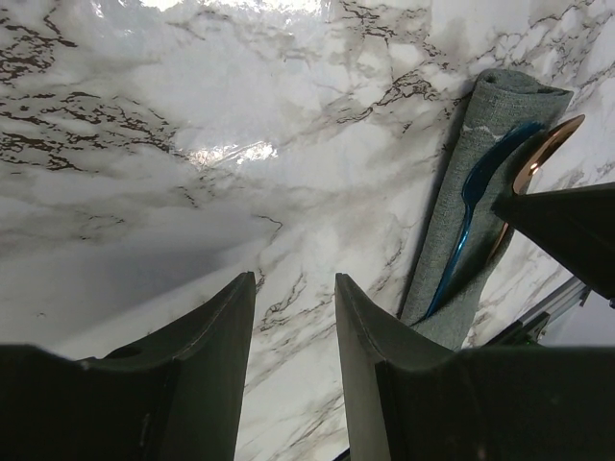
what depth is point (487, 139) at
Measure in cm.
Around 20.3cm
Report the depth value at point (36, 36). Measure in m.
Around 0.091m
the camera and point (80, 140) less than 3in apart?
No
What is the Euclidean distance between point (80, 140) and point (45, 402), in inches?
Around 3.6in
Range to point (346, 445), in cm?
Around 33.0cm
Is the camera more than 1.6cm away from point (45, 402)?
Yes
